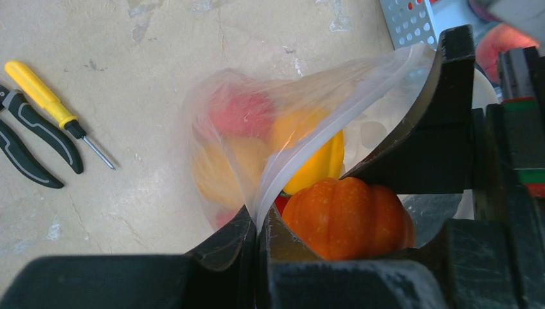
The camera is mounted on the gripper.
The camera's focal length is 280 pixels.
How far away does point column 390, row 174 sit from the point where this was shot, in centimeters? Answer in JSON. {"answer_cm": 15.9}
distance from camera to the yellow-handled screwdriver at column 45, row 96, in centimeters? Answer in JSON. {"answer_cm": 28.7}
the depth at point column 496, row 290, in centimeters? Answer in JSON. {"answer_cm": 5.9}
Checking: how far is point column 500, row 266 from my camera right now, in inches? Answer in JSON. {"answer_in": 2.4}
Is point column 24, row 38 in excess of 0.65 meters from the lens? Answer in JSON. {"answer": false}
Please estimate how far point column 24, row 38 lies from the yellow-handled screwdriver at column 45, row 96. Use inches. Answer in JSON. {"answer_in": 2.7}
